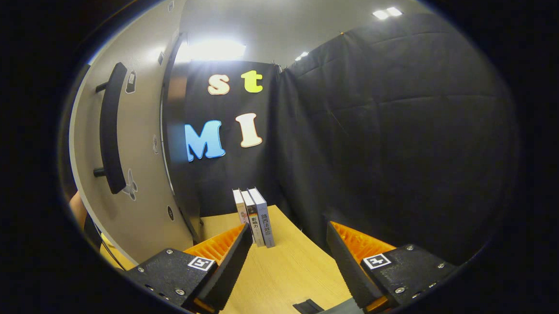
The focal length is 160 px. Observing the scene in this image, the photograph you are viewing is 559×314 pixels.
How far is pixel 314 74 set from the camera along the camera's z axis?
897 mm

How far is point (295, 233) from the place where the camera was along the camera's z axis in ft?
1.95

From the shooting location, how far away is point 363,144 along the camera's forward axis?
654mm

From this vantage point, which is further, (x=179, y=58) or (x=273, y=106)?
(x=273, y=106)

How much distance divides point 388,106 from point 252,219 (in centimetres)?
74.8

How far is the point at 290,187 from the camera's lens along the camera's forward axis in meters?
1.10

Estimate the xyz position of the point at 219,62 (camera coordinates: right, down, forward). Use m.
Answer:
(-0.574, -0.982, 1.091)

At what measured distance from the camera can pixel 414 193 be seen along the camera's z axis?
436 millimetres

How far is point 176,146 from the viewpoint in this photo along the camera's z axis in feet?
1.41

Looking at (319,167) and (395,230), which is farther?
(319,167)

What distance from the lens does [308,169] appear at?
3.392ft

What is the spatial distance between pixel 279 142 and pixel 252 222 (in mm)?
805

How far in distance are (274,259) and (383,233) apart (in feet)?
1.79

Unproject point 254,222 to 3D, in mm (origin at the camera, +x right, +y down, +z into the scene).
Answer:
(-88, 256, 484)

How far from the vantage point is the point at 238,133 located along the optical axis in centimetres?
111.2

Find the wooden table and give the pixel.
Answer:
[287,278]

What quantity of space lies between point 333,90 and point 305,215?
95.1cm

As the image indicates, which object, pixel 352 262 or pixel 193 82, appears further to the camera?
pixel 193 82
